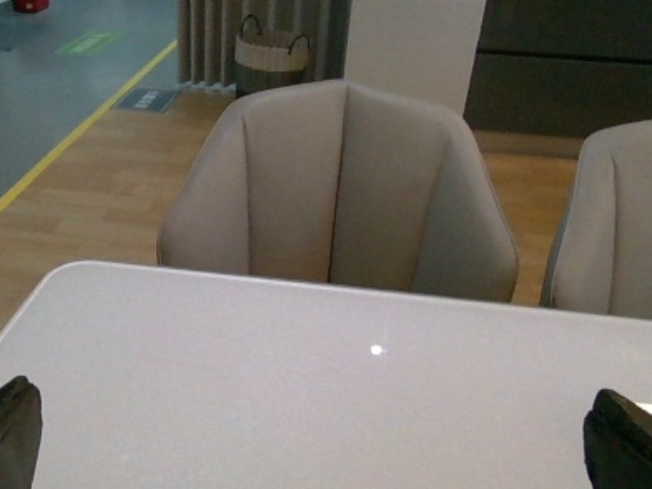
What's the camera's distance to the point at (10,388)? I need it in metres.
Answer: The distance between the lens and the point at (10,388) is 0.088 m.
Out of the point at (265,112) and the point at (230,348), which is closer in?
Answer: Out of the point at (265,112) and the point at (230,348), closest to the camera is the point at (230,348).
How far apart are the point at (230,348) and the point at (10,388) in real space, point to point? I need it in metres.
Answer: The actual distance between the point at (230,348) and the point at (10,388) is close to 0.619 m.
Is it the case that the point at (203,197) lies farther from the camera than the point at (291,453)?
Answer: yep
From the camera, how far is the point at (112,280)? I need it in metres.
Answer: Looking through the camera, the point at (112,280) is about 0.813 m away.
